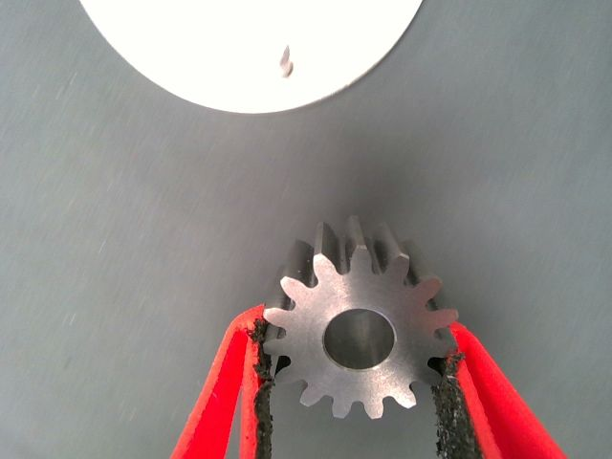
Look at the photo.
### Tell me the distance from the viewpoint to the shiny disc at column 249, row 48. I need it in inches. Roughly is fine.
About 5 inches.

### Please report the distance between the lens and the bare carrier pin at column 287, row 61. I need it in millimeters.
About 135 millimeters.

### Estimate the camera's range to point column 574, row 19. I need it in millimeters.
About 144 millimeters.

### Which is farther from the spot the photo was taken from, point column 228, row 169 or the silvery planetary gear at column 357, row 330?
Point column 228, row 169.

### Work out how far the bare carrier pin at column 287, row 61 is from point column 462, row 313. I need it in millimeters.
About 128 millimeters.

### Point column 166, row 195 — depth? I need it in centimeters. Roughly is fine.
About 15 centimeters.

